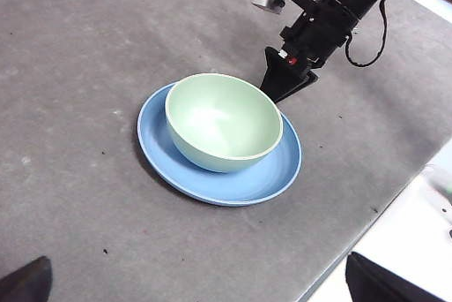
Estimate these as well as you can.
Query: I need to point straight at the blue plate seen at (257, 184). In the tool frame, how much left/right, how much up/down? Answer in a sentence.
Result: Move 6.5 cm right and 10.7 cm down.
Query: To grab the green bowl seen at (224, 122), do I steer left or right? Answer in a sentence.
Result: The answer is right.
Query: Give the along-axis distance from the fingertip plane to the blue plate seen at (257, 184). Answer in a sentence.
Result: That'd be 32.2 cm.
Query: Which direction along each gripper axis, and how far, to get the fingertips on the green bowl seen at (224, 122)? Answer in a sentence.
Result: The gripper should go 3.0 cm right, 5.4 cm down and 40.3 cm forward.
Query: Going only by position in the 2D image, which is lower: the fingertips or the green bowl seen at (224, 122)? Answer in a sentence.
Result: The fingertips are lower in the 2D image.
